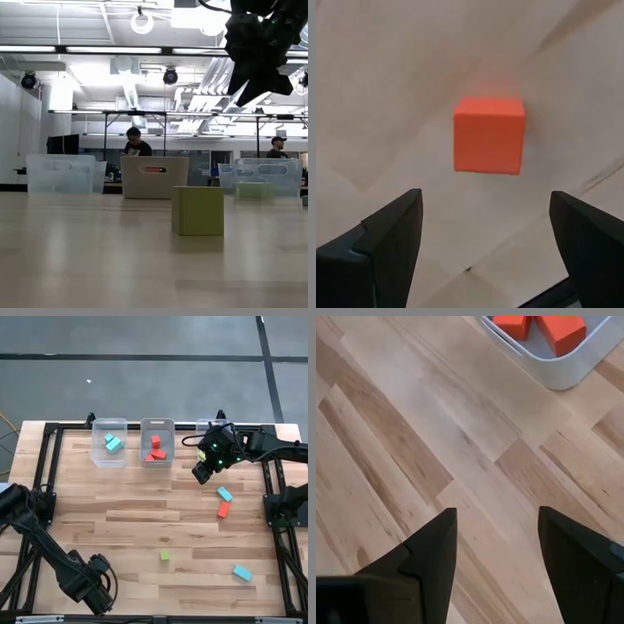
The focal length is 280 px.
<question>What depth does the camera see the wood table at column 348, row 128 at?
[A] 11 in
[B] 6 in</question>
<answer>B</answer>
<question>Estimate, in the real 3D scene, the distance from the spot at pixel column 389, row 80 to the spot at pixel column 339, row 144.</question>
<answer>2 in</answer>
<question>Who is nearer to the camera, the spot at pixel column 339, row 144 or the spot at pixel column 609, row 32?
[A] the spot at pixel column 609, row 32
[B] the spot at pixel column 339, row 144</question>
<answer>A</answer>
